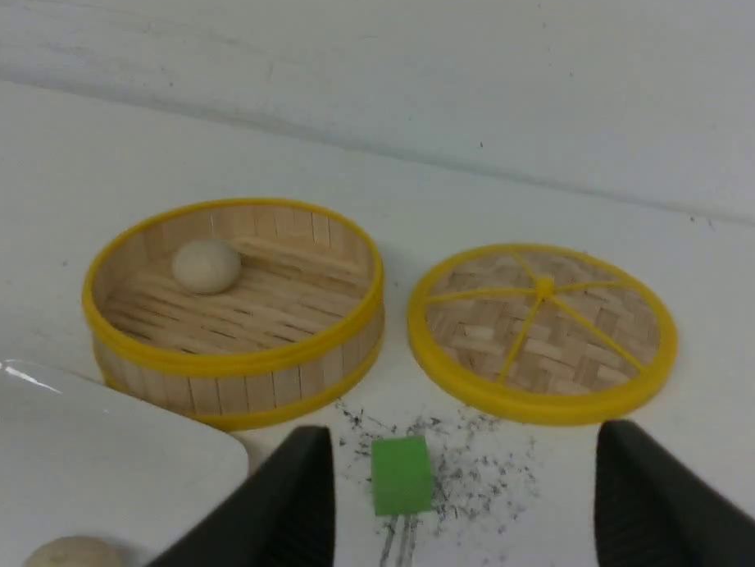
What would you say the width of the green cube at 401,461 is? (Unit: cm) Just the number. 3.6
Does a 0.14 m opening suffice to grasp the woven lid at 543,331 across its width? no
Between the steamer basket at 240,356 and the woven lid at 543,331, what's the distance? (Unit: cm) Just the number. 23.0
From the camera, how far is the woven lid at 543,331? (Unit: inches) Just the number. 22.7
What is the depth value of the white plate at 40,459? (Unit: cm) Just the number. 48.8
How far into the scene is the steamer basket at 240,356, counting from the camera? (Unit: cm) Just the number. 49.1
